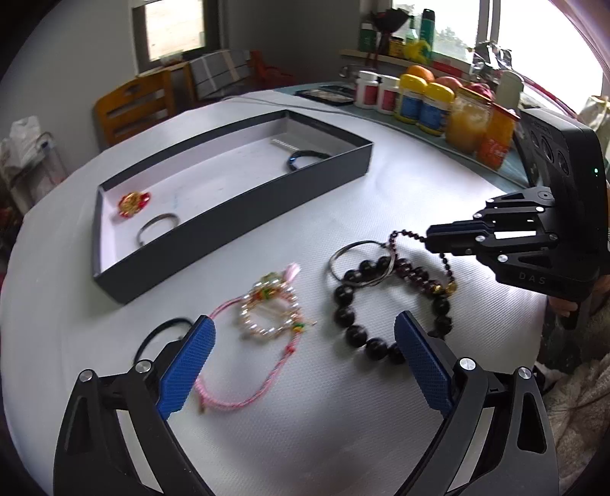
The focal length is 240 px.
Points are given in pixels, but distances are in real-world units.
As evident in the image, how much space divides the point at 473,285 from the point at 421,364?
134 millimetres

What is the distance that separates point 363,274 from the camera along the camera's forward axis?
16.0 centimetres

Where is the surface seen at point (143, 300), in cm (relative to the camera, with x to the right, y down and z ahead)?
(-13.0, 3.8, 15.3)

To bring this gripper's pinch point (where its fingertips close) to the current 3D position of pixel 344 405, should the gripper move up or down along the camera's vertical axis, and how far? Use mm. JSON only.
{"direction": "down", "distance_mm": 53}

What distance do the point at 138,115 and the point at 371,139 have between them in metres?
1.138

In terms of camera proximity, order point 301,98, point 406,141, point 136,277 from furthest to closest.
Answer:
point 301,98 > point 406,141 > point 136,277

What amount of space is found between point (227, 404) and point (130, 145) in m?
0.544

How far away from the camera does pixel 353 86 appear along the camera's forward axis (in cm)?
65.3

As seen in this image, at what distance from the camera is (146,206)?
0.736 ft

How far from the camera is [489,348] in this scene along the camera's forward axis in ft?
0.416

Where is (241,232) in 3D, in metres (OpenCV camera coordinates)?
(-0.054, -0.017, 0.194)

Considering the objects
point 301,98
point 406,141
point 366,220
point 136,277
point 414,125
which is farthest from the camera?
point 301,98

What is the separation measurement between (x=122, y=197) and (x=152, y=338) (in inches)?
8.06

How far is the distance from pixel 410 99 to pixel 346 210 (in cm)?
35.8

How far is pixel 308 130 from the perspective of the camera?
0.305 metres

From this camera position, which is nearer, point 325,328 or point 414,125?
point 325,328

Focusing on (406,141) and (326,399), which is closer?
(326,399)

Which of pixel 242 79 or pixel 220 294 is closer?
pixel 220 294

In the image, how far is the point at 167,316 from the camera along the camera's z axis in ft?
0.481

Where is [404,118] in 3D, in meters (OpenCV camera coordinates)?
(0.212, -0.285, 0.408)

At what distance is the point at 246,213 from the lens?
0.184 metres

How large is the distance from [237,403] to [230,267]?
0.331ft

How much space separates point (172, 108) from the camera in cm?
86.0

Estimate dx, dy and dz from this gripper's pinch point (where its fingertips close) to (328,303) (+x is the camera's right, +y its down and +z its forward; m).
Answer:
(0.016, 0.001, 0.027)

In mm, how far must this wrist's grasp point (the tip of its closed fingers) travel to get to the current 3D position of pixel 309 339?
23

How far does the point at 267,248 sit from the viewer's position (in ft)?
0.619

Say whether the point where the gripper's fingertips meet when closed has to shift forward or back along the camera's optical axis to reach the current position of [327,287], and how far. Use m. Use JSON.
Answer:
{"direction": "forward", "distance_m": 0.036}
